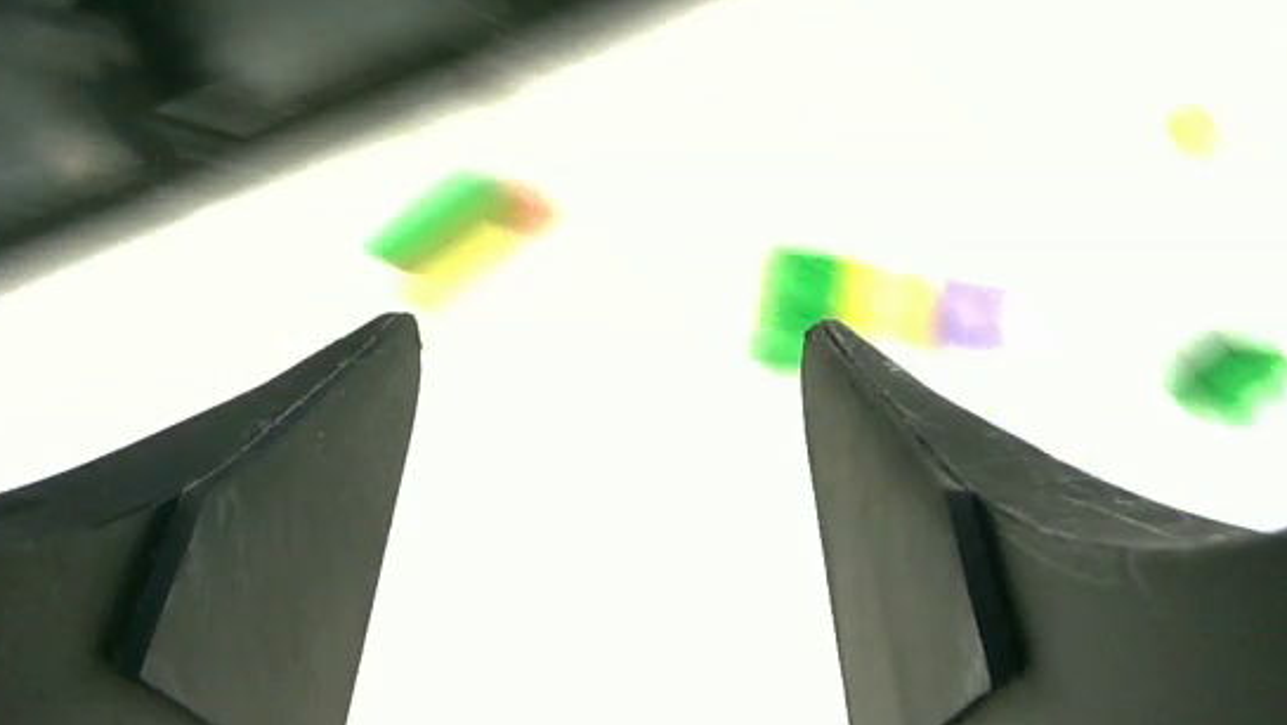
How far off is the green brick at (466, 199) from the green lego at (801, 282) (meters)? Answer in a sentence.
Taking depth into account, the green lego at (801, 282) and the green brick at (466, 199) are 0.12 meters apart.
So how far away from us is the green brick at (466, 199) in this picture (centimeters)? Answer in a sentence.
Measured from the camera, the green brick at (466, 199) is 31 centimeters away.
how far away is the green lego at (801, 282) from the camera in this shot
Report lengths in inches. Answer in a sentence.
The distance from the camera to the green lego at (801, 282) is 13 inches.
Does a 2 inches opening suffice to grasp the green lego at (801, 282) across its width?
Yes.
